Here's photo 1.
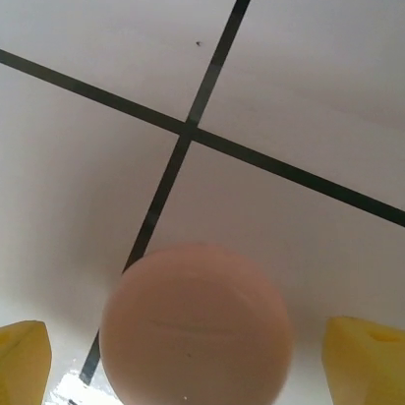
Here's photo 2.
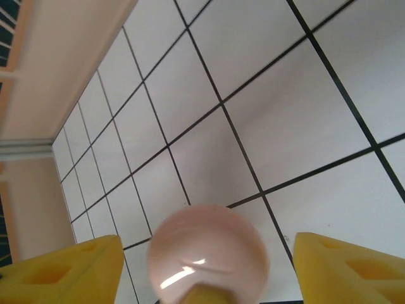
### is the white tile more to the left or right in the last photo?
Right

